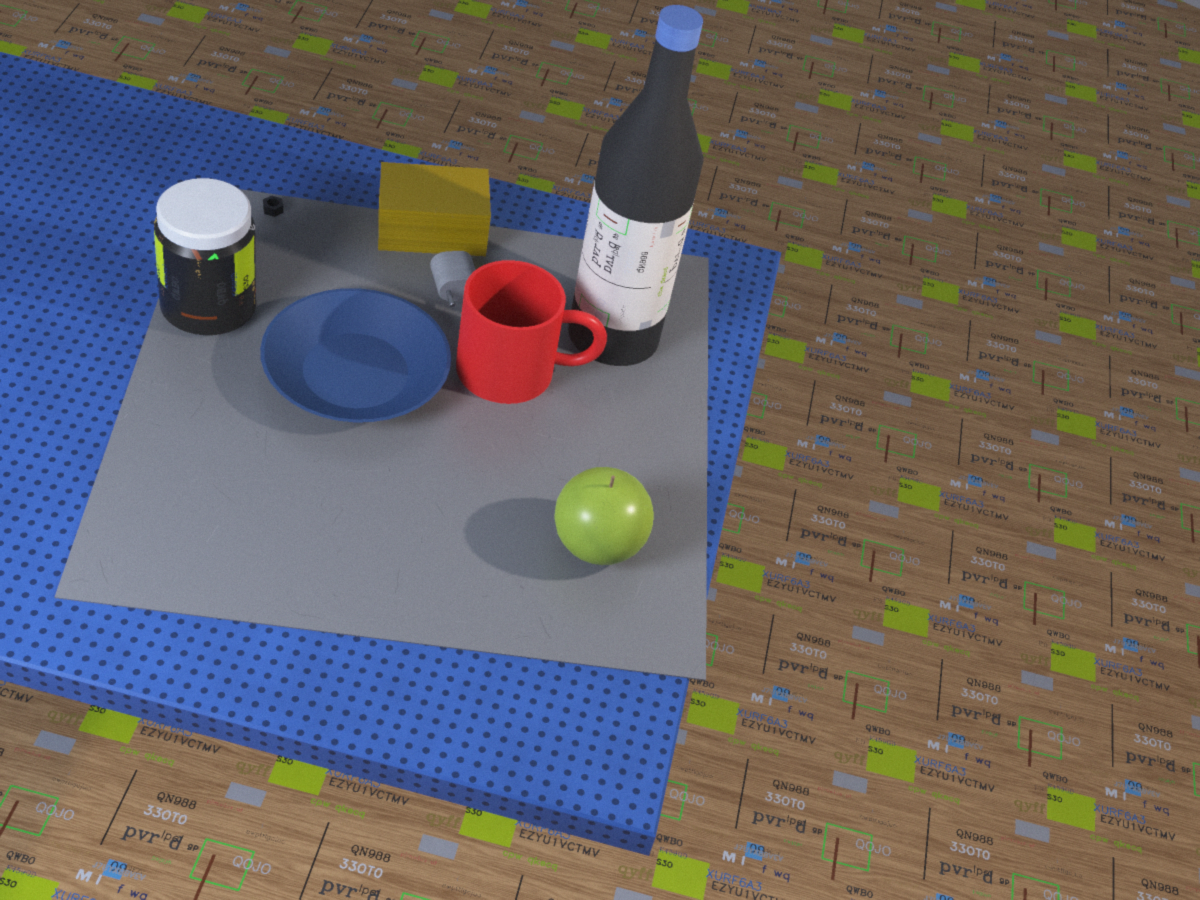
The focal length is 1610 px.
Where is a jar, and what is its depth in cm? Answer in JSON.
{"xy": [205, 256], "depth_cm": 118.3}
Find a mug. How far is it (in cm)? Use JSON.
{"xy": [516, 351], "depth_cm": 120.5}
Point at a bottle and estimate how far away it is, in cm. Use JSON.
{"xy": [642, 202], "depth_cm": 116.8}
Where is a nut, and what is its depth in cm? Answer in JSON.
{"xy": [273, 206], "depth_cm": 134.7}
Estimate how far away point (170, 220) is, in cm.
117.6
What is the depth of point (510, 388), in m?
1.234
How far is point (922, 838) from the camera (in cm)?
189.6
